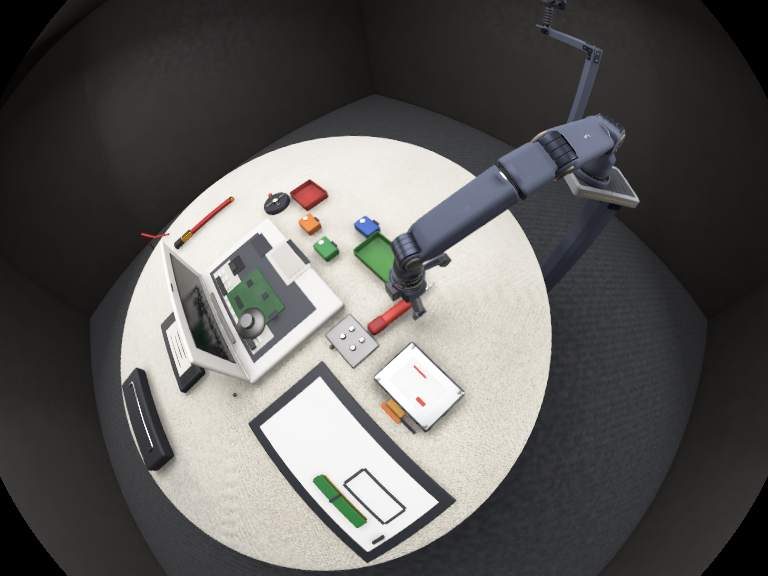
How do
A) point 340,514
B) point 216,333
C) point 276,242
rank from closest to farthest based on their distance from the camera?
point 340,514 → point 216,333 → point 276,242

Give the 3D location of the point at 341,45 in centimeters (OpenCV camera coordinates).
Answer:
(-50.9, -290.7, 209.0)

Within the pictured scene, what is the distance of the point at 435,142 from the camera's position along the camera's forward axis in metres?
2.18

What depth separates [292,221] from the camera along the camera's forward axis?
860 mm

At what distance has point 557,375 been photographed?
3.811 ft

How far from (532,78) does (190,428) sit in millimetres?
2973

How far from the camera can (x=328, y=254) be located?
73.7 centimetres

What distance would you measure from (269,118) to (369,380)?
302.4cm

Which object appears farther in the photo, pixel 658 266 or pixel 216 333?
pixel 658 266

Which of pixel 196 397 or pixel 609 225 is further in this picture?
pixel 609 225

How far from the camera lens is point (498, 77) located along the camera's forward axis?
63.84 inches

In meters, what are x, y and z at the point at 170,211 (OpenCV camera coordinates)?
(-2.409, -0.863, 2.119)

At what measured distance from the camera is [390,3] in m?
1.55

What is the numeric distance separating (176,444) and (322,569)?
1.876 ft

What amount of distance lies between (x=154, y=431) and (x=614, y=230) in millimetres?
3062

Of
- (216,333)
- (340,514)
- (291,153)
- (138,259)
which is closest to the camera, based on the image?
(340,514)

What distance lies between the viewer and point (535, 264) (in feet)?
2.26

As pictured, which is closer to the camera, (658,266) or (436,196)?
(436,196)

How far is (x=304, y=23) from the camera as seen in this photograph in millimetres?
1619

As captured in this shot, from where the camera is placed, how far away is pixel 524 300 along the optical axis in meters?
0.64

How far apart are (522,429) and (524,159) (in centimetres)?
57.3

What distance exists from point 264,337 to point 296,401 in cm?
19.2

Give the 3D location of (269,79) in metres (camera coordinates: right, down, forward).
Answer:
(-1.229, -2.238, 1.935)
